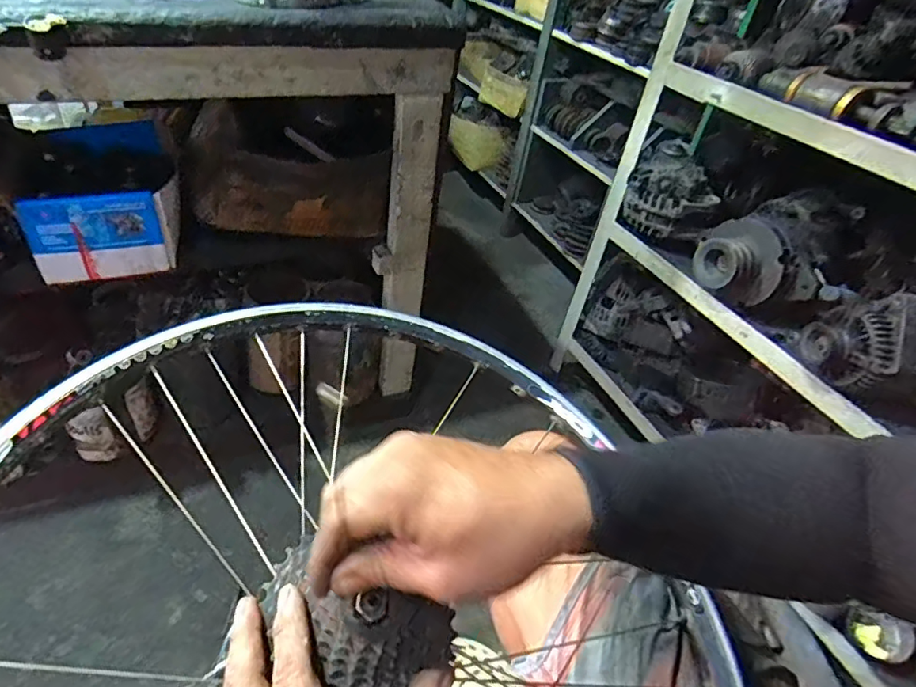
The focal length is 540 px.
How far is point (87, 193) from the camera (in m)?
0.840
